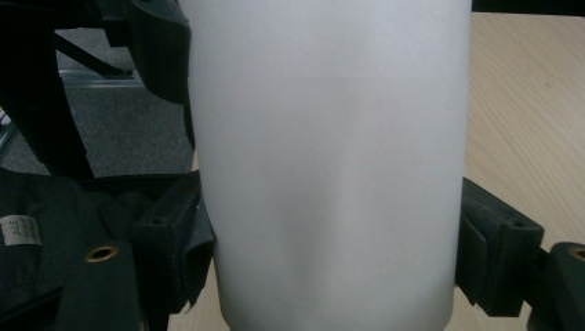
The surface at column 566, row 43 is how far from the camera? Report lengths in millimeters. 412 millimeters
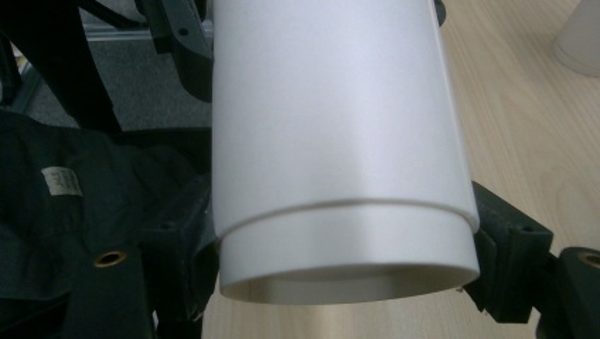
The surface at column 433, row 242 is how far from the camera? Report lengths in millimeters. 60 millimeters
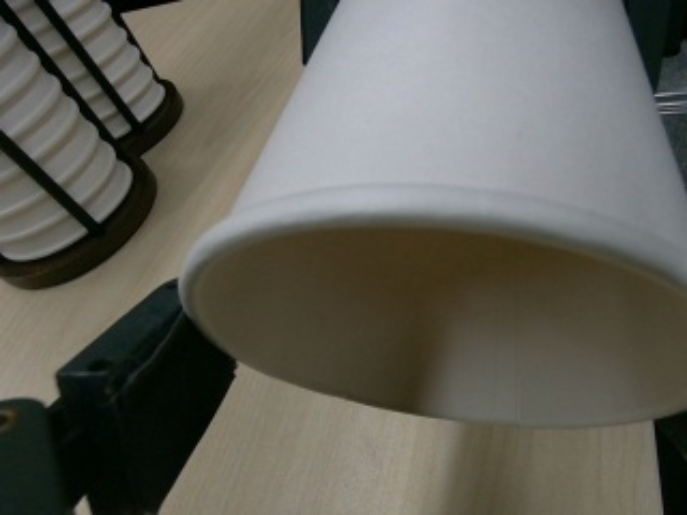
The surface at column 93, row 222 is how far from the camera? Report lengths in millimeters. 270 millimeters
